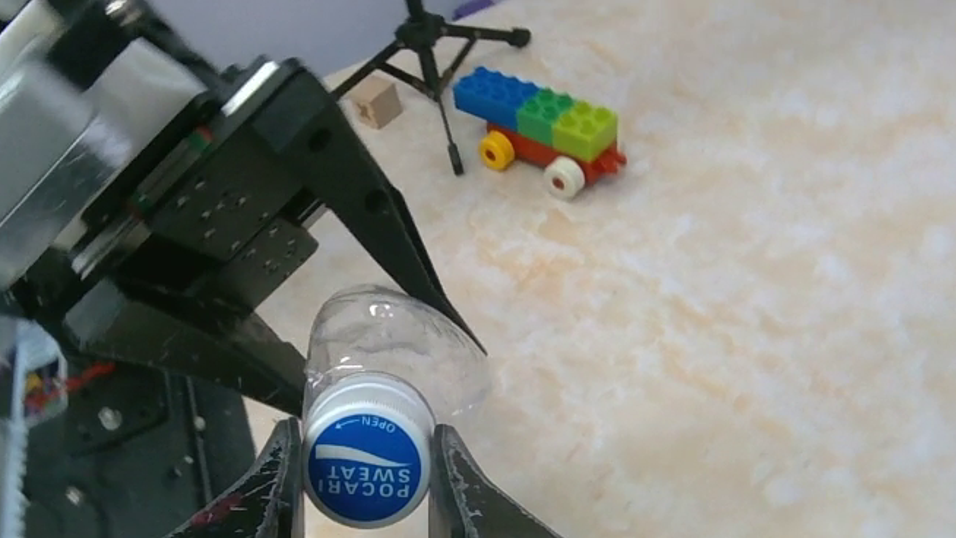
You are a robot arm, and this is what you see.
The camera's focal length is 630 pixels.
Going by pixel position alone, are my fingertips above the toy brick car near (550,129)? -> no
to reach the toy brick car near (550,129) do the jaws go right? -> yes
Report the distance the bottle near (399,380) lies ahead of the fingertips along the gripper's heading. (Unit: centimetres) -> 0.8cm
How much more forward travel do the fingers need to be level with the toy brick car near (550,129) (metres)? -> 0.318m
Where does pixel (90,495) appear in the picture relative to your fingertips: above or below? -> below
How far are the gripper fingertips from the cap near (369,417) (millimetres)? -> 17mm
